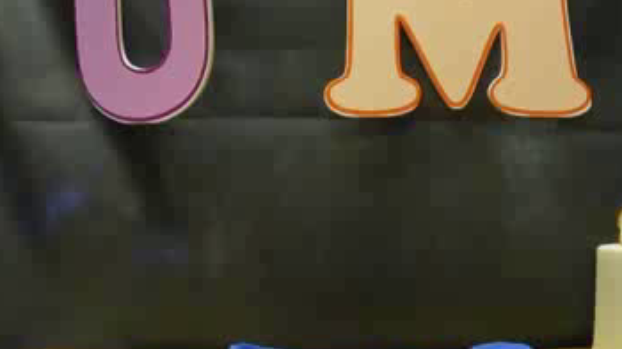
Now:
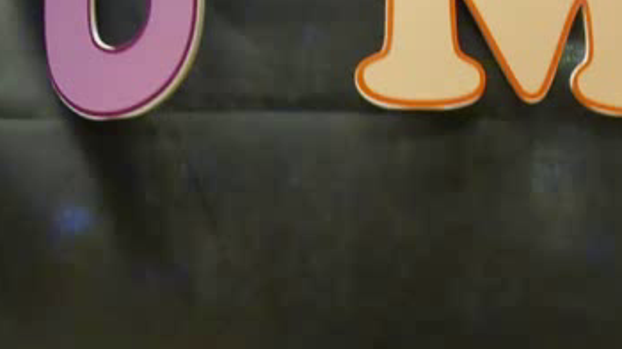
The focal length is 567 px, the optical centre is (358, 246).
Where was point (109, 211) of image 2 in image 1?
[138, 193]
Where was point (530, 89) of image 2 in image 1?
[455, 99]
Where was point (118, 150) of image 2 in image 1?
[144, 146]
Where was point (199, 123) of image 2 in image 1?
[208, 126]
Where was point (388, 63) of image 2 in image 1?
[348, 83]
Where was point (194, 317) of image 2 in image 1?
[206, 274]
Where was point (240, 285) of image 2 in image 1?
[241, 249]
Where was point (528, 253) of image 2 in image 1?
[456, 223]
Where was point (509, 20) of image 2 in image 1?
[441, 46]
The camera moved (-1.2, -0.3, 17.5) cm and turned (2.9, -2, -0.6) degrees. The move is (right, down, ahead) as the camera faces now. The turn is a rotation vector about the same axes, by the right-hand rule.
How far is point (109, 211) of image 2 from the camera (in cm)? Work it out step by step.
In image 1: (138, 193)
Lens distortion: too large to triangulate
Depth by eye ≈ 51.1 cm
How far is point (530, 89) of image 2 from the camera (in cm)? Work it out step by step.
In image 1: (455, 99)
Lens distortion: too large to triangulate
Depth by eye ≈ 47.4 cm
